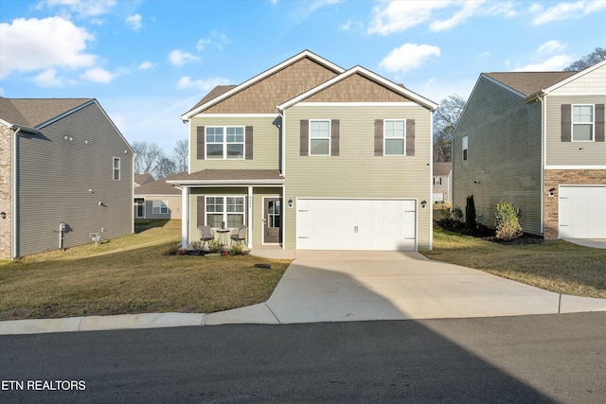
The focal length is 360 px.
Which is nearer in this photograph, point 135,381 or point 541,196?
point 135,381

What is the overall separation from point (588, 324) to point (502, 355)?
209 centimetres

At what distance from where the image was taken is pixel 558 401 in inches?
130

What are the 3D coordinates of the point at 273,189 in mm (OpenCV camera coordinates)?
(-1180, -487, 14188)

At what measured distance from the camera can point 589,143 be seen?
570 inches

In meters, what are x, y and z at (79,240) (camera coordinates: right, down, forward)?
(-11.16, 1.93, 17.88)

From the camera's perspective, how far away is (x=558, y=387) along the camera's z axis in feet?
11.6

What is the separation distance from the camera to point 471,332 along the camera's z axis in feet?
16.8

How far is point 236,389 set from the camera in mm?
3590

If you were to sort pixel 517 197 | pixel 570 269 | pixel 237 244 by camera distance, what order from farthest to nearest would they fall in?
pixel 517 197, pixel 237 244, pixel 570 269

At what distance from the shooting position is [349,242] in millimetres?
13180

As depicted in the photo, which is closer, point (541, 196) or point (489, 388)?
point (489, 388)

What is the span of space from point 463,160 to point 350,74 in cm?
1374

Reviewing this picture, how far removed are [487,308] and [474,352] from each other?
2024 mm

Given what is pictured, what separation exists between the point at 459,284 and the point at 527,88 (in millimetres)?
13243

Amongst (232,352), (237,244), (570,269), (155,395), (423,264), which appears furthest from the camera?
(237,244)

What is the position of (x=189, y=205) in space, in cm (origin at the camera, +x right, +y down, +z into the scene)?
(-448, 15, 1419)

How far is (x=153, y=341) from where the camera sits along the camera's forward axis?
491 centimetres

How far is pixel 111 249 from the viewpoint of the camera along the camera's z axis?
53.8ft

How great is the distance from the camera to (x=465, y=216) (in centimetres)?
2167

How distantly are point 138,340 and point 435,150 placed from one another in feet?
201

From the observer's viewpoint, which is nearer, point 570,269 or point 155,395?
point 155,395

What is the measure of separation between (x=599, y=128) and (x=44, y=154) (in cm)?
2342
